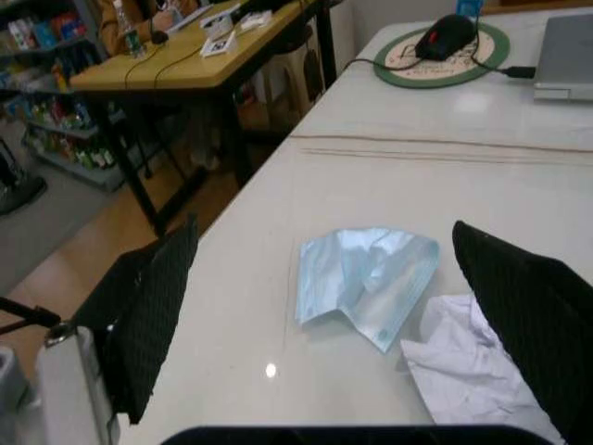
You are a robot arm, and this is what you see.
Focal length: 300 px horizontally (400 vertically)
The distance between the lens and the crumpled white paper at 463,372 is 21.9 centimeters.
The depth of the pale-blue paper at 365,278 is 28.5 centimeters.
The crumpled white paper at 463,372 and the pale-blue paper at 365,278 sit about 9.7 centimeters from each other.
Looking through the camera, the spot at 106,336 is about 6.8 centimeters away.
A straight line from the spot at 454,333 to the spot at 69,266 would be 224.8 centimeters long.
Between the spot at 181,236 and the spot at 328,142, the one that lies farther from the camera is the spot at 328,142.
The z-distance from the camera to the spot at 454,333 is 23.6 centimeters.
